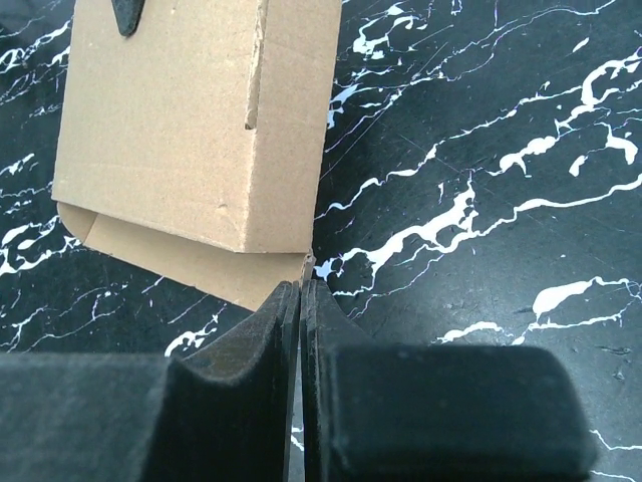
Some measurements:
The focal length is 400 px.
Prompt: Distance of the point at [342, 116] from the lens?
Response: approximately 236 mm

Prompt: What's the 3D distance the point at [101, 424] to the point at [223, 173]?
Response: approximately 124 mm

Prompt: Estimate the distance that separates the point at [183, 17] and the point at [609, 38].
Response: approximately 207 mm

Prompt: From where the camera stands, is the point at [609, 38] or the point at [592, 352] closer?
Response: the point at [592, 352]

Prompt: Distance of the point at [592, 352] relative to the point at [182, 274]?
Response: approximately 203 mm

Prompt: depth of the point at [223, 173]
Response: approximately 146 mm

Prompt: How far is the point at [101, 424] from where the picture was taken?
Response: approximately 30 mm

Prompt: Would you say the point at [183, 17] or the point at [182, 274] is farther from the camera?
Response: the point at [182, 274]

